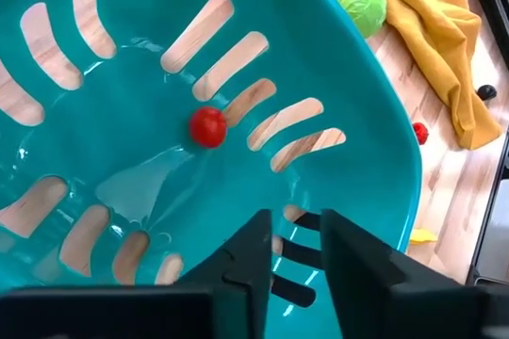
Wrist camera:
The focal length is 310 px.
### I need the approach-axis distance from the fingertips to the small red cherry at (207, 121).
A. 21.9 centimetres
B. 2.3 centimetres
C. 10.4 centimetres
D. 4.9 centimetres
C

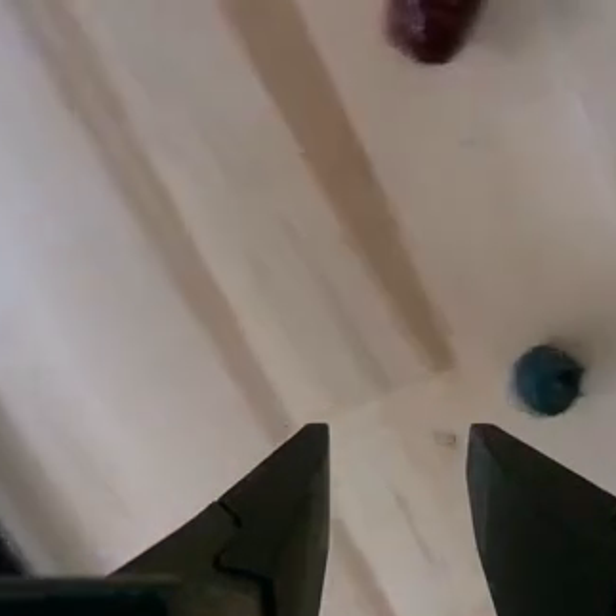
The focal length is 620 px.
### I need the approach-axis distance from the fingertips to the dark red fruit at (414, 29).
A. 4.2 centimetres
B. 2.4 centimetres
B

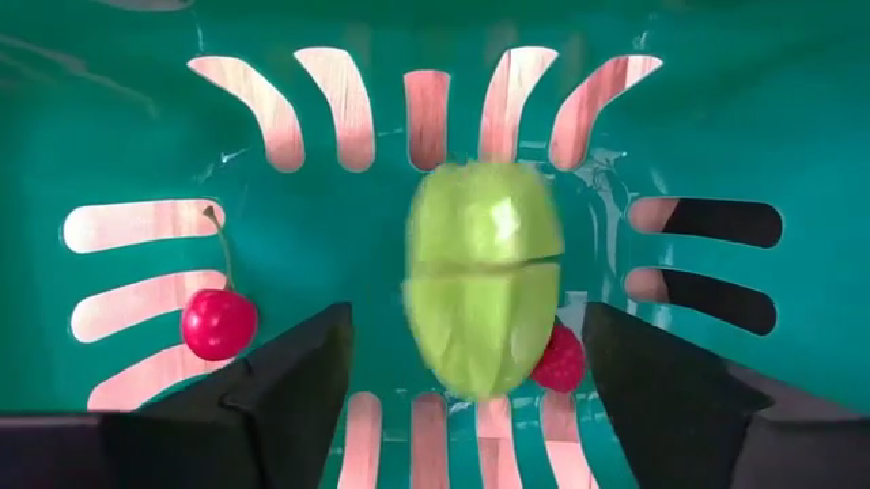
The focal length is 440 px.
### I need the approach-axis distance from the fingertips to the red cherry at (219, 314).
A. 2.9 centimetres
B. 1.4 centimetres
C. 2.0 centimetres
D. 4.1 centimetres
D

